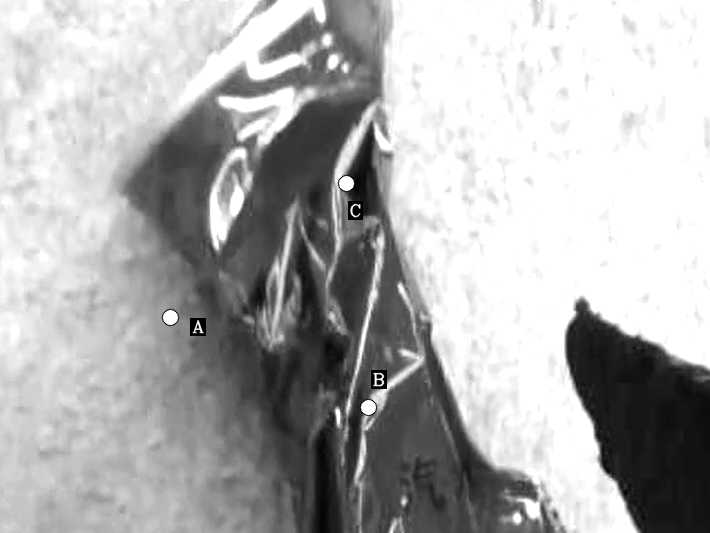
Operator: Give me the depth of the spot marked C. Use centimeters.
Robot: 11.8
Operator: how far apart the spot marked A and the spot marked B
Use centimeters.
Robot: 4.5
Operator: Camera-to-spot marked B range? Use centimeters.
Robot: 11.4
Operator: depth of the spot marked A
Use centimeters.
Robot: 13.7
